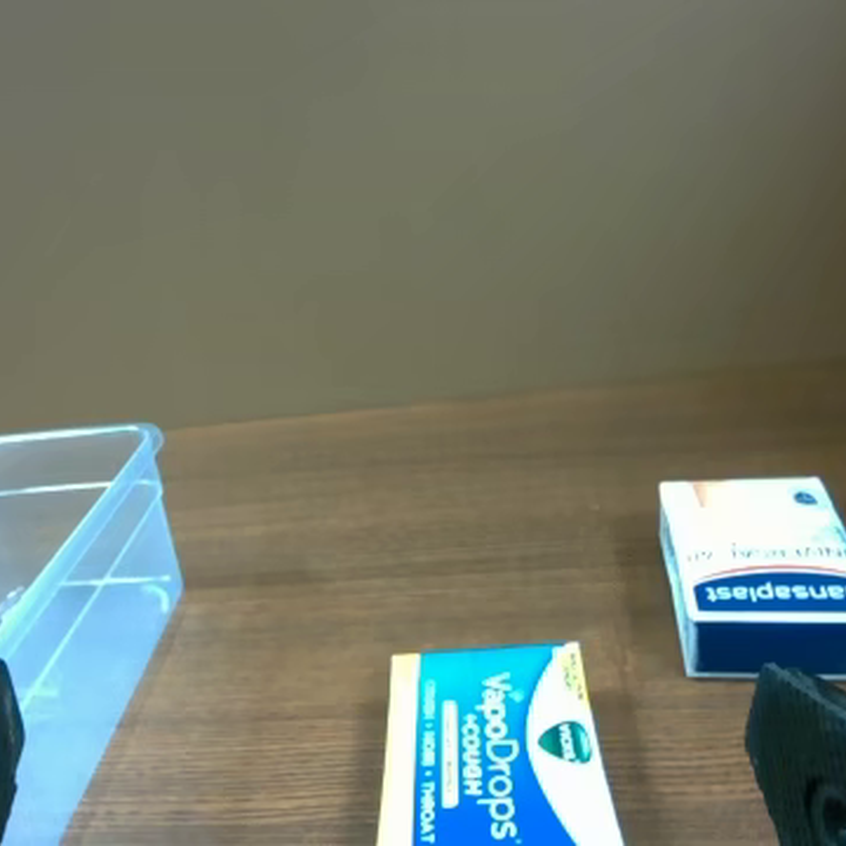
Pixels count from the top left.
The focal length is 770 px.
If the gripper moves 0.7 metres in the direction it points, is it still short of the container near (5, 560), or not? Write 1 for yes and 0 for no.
0
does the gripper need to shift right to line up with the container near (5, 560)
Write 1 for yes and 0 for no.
0
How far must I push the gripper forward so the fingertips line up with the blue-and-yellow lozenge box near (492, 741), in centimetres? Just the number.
13.3
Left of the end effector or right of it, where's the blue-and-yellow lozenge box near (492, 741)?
right
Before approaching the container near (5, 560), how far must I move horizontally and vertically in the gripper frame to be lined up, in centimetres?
left 23.4; down 18.6
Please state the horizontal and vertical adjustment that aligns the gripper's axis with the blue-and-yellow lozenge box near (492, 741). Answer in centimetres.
right 3.1; down 15.2
